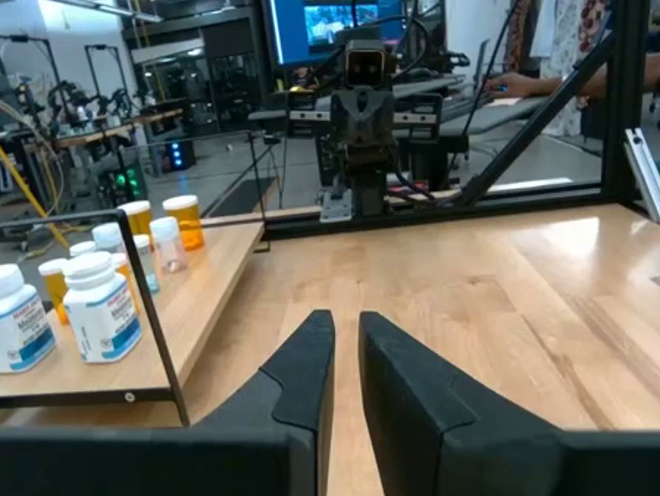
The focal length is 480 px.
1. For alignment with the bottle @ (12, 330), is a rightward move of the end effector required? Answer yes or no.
no
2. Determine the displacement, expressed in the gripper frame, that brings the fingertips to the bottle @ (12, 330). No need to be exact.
left by 24 cm / down by 13 cm / forward by 24 cm
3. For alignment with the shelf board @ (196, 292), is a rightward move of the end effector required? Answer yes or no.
no
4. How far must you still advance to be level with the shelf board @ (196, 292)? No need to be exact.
37 cm
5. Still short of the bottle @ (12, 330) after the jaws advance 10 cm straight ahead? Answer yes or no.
yes
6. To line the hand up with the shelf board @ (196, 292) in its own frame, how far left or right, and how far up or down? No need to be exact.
left by 12 cm / down by 15 cm
